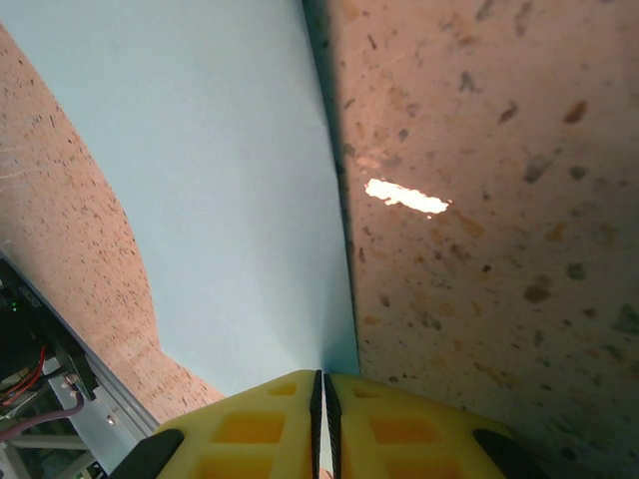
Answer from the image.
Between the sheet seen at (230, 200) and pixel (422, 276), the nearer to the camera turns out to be pixel (422, 276).
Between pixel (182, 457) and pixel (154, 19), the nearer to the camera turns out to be pixel (182, 457).
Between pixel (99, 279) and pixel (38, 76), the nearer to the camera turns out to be pixel (38, 76).
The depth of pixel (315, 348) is 9.1 cm.
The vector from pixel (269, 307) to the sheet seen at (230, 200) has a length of 2.8 cm.
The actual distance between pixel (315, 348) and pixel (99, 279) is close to 15.1 cm.
